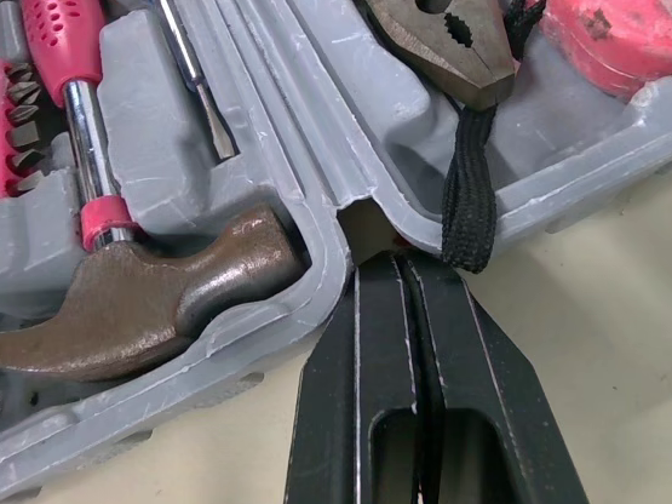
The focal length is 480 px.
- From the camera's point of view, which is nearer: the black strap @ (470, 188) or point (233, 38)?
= black strap @ (470, 188)
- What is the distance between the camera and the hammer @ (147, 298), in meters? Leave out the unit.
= 0.095
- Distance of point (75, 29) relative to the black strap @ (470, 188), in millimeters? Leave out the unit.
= 116
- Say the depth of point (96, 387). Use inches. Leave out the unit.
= 4.1
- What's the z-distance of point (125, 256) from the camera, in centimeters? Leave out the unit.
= 10.0
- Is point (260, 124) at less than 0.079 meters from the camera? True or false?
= False
